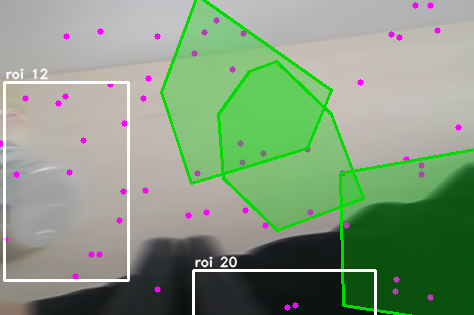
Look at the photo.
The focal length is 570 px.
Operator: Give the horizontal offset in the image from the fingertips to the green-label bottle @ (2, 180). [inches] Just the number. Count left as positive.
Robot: 4.5
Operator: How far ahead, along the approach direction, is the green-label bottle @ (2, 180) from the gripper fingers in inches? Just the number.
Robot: 10.0
